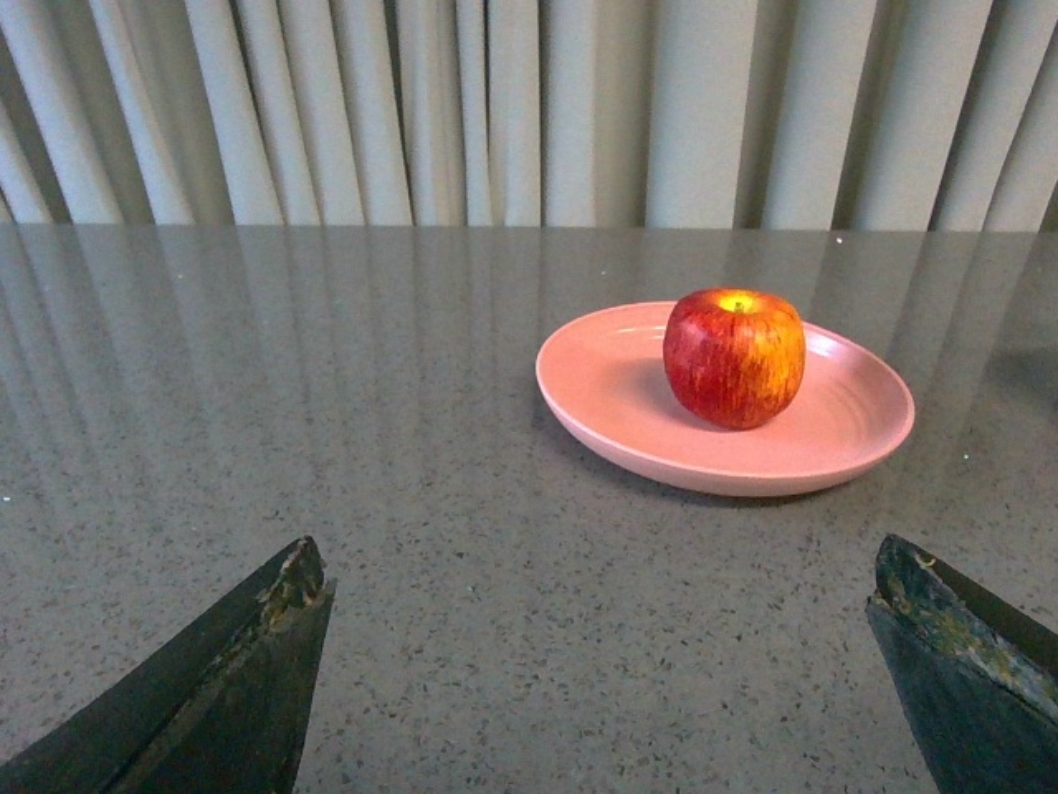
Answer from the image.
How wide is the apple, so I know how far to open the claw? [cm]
6.8 cm
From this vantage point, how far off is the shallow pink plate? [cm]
39.3 cm
